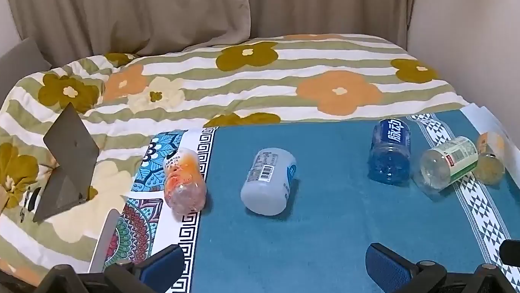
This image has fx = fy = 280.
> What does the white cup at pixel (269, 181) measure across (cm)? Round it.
6 cm
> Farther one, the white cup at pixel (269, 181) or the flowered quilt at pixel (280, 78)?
the flowered quilt
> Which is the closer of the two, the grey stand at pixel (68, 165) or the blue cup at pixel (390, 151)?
the blue cup
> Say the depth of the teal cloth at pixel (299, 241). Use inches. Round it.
14 in
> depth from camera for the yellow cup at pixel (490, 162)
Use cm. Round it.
36 cm
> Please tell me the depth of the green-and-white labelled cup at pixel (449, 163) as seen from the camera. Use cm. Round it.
35 cm
